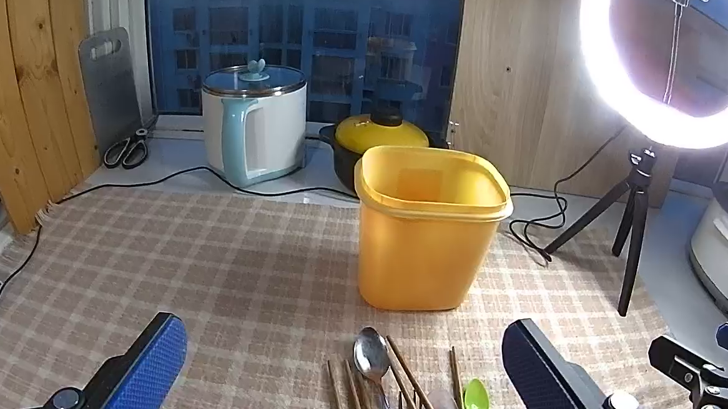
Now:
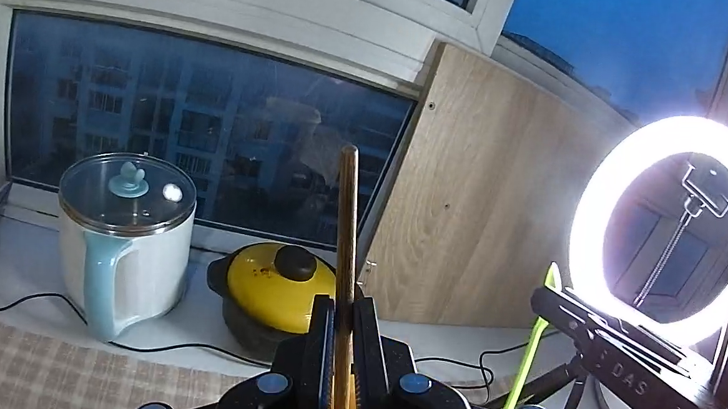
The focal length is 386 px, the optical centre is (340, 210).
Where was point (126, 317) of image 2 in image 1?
[256, 168]
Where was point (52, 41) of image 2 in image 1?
[179, 3]
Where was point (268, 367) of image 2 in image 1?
hidden
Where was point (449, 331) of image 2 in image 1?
[538, 193]
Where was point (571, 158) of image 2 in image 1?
hidden
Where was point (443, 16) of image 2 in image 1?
out of view
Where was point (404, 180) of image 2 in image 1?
[465, 49]
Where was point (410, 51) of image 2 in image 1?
out of view
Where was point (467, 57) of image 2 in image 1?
out of view
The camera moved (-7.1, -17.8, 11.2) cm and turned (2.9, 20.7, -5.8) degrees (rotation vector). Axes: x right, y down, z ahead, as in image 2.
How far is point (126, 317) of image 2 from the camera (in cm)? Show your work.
In image 1: (256, 168)
Lens distortion: too large to triangulate
Depth by eye: about 37.3 cm
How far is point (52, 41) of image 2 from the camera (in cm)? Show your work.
In image 1: (179, 3)
Lens distortion: too large to triangulate
Depth by eye: about 39.4 cm
